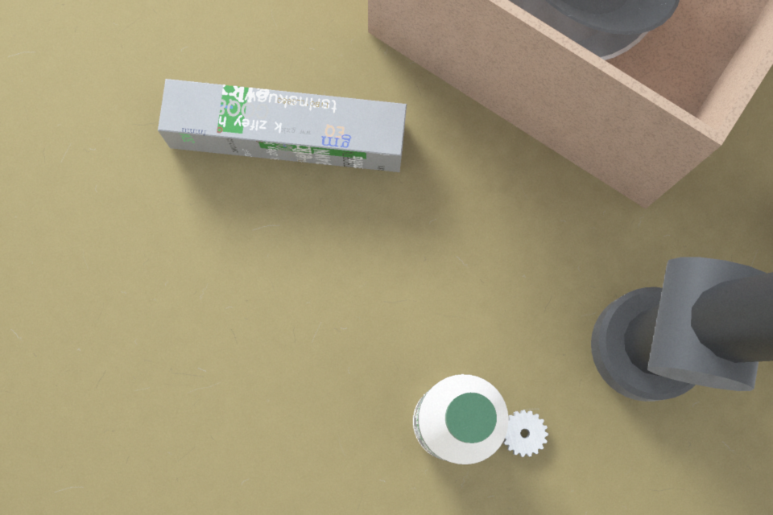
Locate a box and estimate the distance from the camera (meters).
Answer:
[283, 125], 0.731 meters

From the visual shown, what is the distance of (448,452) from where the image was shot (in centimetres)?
62.0

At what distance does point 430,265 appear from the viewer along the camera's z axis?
76.1cm

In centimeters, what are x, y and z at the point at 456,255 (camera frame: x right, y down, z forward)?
(5.4, -0.2, 76.3)

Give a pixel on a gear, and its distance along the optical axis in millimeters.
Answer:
[533, 434], 731 millimeters

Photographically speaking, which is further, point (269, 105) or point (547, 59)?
point (269, 105)

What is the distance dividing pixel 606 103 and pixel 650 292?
15.5 cm

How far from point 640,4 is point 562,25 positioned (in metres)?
0.07

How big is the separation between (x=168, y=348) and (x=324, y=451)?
0.461 ft

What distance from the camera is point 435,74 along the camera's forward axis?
78.8 cm

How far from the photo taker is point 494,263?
30.00 inches

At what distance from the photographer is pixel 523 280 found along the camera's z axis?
76.0 centimetres

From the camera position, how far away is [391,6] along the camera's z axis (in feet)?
2.36

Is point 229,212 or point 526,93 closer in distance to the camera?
point 526,93

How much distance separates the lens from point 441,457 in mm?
629

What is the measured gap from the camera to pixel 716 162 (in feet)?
2.56

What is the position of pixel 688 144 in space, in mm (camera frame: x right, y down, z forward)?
(192, -72, 630)

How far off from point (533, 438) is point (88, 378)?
33.4cm

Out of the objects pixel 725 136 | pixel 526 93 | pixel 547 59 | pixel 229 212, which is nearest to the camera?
pixel 725 136
